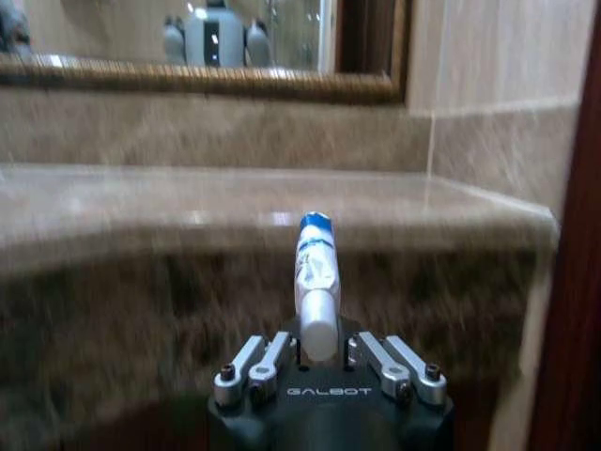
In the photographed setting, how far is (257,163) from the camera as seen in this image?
0.70 metres

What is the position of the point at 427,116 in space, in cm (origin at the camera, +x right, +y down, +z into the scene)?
(29.9, -21.1, 73.1)

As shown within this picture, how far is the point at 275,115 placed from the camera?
2.290 ft

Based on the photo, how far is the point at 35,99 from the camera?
64.0 cm

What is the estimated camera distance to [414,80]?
2.331ft

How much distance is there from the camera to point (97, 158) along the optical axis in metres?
0.67

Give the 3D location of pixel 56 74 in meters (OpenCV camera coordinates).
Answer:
(-0.497, -0.243, 0.615)

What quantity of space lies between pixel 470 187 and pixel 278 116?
1.365ft

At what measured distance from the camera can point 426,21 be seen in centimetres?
70.9

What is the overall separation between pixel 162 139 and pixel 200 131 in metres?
0.08

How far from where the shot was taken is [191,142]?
0.69 metres

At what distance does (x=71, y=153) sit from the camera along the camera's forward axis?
67.0 cm

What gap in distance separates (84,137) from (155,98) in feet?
0.56

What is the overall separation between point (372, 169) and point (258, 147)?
27.6cm

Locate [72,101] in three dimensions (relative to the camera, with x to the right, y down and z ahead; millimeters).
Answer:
(-487, -212, 644)

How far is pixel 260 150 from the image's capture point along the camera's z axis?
27.57 inches

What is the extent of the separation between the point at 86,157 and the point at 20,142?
0.438 ft

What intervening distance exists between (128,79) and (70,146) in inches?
6.84
